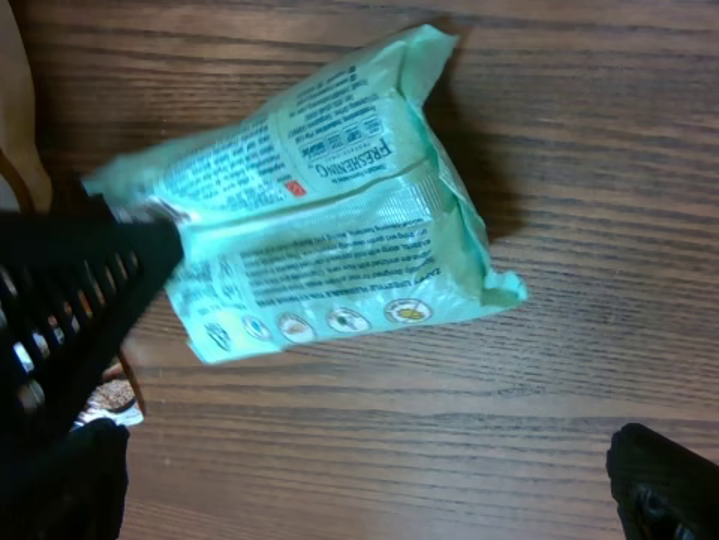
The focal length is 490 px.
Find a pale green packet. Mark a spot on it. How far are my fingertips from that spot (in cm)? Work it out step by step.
Where the fingertips would meet: at (378, 446), depth ≈ 9.5 cm
Pale green packet: at (312, 195), depth ≈ 12.7 cm
Ahead = object depth - fingertip depth = 12.7 - 9.5 = 3.2 cm
Right of the fingertips ≈ -1.7 cm
Down from the fingertips ≈ -5.4 cm
Distance = √(ahead² + right² + down²) = √(3.2² + (-1.7)² + (-5.4)²) = 6.5 cm
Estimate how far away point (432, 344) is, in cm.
17.3
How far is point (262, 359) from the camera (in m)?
0.20
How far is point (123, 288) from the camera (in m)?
0.14
